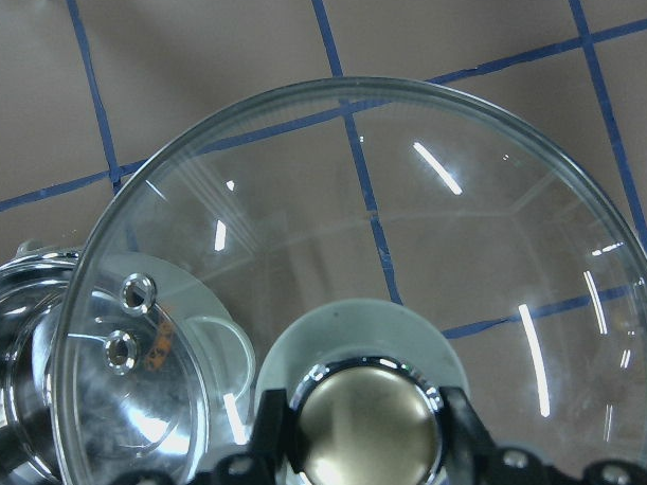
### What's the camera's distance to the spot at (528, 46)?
Around 46.3cm

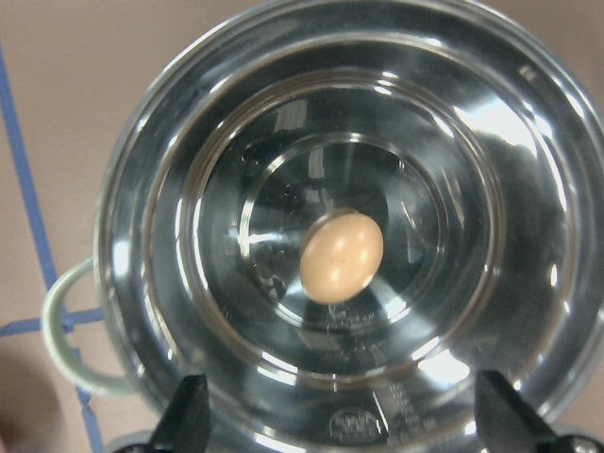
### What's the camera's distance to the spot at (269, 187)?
Around 29.3cm

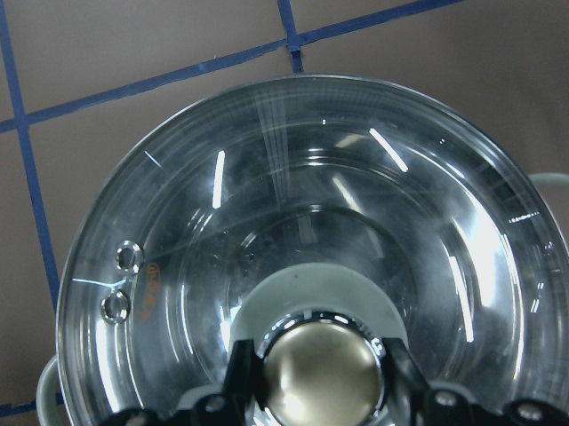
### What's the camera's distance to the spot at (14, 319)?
Around 34.8cm

